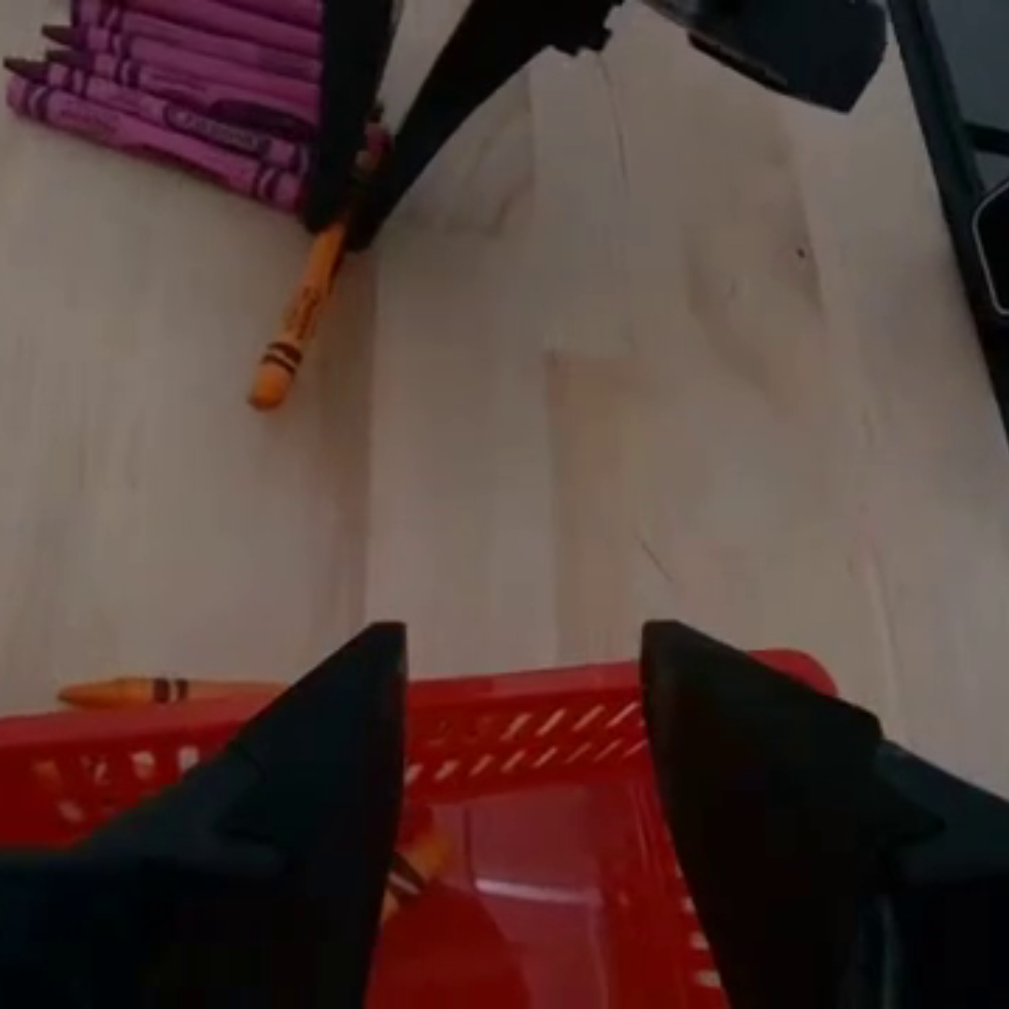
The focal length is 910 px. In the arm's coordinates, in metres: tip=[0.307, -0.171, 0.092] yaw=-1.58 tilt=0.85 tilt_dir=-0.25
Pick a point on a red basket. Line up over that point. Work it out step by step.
Red basket: at (508, 839)
Going straight down, the gripper lands at: (387, 802)
Offset right in the picture ≈ 0.026 m
Offset up in the picture ≈ -0.007 m
Picture right, in the arm's axes = (cos(yaw), sin(yaw)) = (cos(-1.58), sin(-1.58)) = (-0.009, -1.000)
Picture up, in the arm's axes = (-sin(yaw), cos(yaw)) = (1.000, -0.009)
Move = offset right × picture right + offset up × picture up = 0.026 × (-0.009, -1.000) + (-0.007) × (1.000, -0.009) = (-0.007, -0.026) m
Goal = tip + move = (0.307, -0.171) + (-0.007, -0.026) = (0.300, -0.197) m
Length of the move = √((-0.007)² + (-0.026)²) = 0.027 m
Lined up before the move (within 0.02 m)? 0.027 ≥ 0.02, so no
